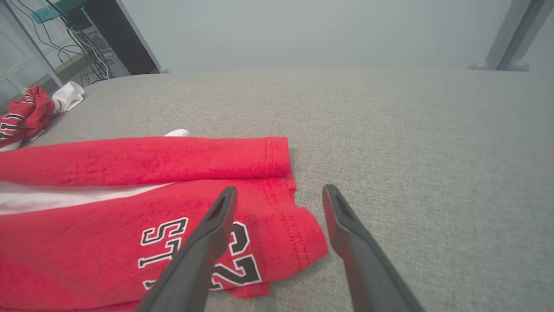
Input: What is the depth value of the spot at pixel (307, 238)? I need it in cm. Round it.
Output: That's 12 centimeters.
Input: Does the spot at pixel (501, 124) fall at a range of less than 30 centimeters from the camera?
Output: yes
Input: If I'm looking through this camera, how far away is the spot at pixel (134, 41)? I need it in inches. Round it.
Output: Looks like 49 inches.
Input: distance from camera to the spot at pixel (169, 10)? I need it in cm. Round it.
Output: About 57 centimeters from the camera.
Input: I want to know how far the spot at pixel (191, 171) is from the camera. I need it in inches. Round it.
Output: It's 6 inches away.
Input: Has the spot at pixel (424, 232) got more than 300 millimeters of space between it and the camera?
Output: no
